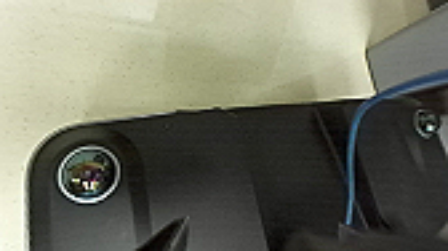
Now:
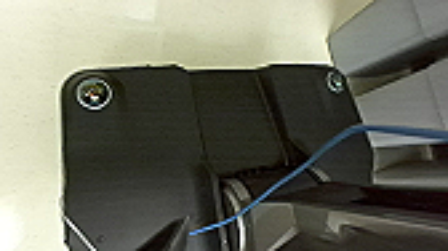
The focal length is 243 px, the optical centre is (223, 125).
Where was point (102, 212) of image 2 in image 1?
out of view
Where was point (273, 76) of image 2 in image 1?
[349, 118]
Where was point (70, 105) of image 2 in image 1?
[44, 199]
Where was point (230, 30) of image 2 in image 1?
[258, 40]
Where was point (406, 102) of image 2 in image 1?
out of view
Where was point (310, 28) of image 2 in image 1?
[348, 38]
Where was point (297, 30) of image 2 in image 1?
[333, 41]
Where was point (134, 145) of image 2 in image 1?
out of view
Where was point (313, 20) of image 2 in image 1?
[350, 28]
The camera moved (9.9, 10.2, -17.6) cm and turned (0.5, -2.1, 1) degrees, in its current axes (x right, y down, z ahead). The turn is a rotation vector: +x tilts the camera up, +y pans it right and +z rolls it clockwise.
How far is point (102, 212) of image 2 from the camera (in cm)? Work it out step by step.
In image 1: out of view, so can't triangulate
Estimated depth ≈ 37.8 cm
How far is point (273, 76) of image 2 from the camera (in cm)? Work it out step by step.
In image 1: (349, 118)
Lens distortion: small
Without the rotation = (349, 118) rotated by (-0.5, 2.1, -1) degrees = (360, 118)
Parallax in x = 360 - 273 = 87 px
Pixels from centre = 360 - 223 = 137 px
Depth = (focal length · move right - pixels from centre · move ahead) / parallax = (243 · 9.9 - 137 · (-17.6)) / 87 = (2405.7 - (-2411.2)) / 87 = 4816.9 / 87 = 55.4 cm
